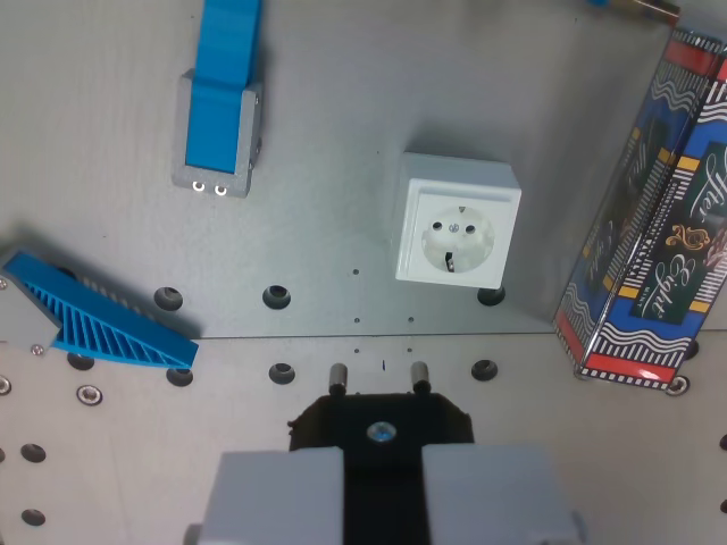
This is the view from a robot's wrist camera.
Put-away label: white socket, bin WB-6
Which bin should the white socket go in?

The white socket should go in bin WB-6.

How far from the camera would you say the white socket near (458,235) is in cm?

39.4 cm

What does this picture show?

It is a view from above a gripper, looking down at a pale metal surface with holes, where a white power socket, a patterned box and some blue parts are lying.

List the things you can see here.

A white wall socket, a tall patterned box, a blue ribbed wedge, a blue strip in a grey bracket, and a gripper are in view.

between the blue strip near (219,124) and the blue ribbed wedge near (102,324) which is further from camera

The blue ribbed wedge

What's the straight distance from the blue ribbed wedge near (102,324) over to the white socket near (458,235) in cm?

22.0 cm

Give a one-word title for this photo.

Workbench

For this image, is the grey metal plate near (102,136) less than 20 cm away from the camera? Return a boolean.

False

